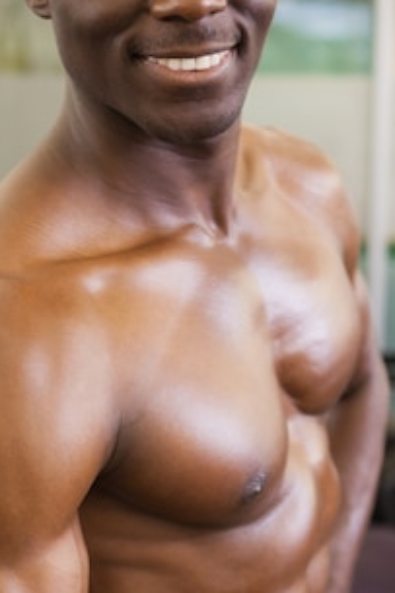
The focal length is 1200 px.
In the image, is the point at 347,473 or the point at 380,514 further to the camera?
the point at 380,514

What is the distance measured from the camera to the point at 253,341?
40.8 inches

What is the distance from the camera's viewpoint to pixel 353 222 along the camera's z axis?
1.32 metres

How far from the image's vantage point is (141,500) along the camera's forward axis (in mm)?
950

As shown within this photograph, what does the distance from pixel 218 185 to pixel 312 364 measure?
186 millimetres

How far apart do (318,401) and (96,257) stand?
29cm

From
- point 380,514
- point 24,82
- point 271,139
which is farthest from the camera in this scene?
point 24,82

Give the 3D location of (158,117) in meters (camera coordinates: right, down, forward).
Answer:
(-0.03, -0.13, 0.91)

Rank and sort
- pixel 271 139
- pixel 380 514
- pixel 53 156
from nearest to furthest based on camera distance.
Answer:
pixel 53 156 < pixel 271 139 < pixel 380 514

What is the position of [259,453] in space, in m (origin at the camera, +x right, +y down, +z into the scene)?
(0.05, 0.13, 0.98)

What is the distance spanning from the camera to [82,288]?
0.91 metres

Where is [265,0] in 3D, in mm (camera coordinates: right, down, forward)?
(51, -223, 924)

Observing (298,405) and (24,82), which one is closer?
(298,405)

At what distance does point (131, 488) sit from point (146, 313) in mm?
138

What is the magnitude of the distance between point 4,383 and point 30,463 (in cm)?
6

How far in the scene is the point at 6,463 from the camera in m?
0.80

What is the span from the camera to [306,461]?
43.4 inches

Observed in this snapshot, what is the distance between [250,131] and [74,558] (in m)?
0.64

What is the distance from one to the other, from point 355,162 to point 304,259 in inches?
125

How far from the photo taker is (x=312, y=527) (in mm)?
1091

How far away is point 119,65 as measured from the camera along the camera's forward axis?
895mm

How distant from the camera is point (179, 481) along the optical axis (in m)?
0.94
